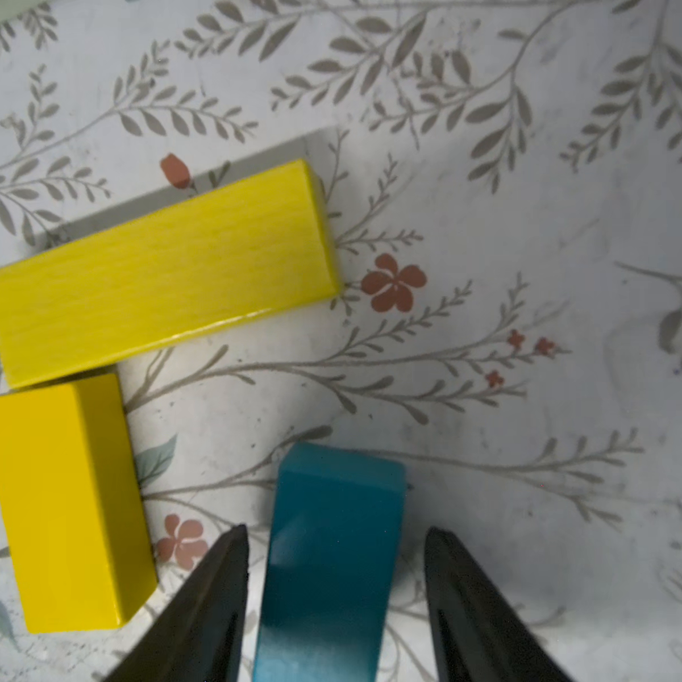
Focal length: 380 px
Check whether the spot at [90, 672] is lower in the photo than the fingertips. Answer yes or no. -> Yes.
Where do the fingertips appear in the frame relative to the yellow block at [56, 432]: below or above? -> In the frame, the fingertips are below the yellow block at [56, 432].
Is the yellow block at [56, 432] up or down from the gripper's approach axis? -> You'd move up.
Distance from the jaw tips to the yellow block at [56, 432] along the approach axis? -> 1.3 cm in the pointing direction.
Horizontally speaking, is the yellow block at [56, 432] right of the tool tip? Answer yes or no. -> No
